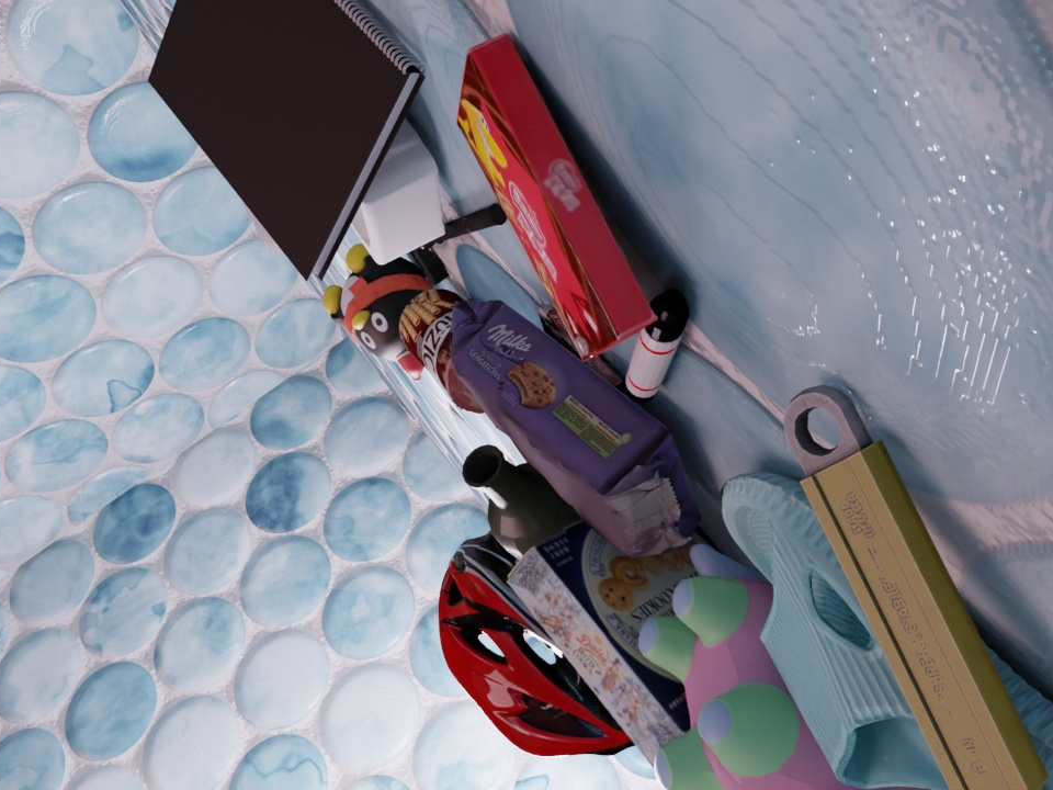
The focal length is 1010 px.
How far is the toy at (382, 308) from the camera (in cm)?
100.4
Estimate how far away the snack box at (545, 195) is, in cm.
44.9
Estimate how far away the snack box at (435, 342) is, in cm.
86.6
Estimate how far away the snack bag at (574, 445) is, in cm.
62.6
